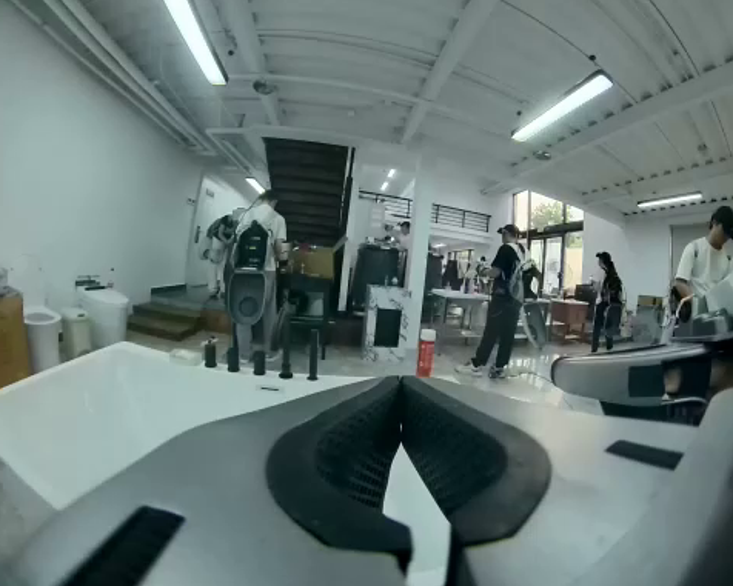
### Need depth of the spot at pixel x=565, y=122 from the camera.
6.2 feet

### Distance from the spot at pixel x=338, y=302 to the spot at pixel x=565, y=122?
14.0 feet

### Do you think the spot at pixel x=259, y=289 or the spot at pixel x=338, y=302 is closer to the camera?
The spot at pixel x=259, y=289

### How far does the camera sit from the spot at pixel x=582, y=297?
16.5 feet

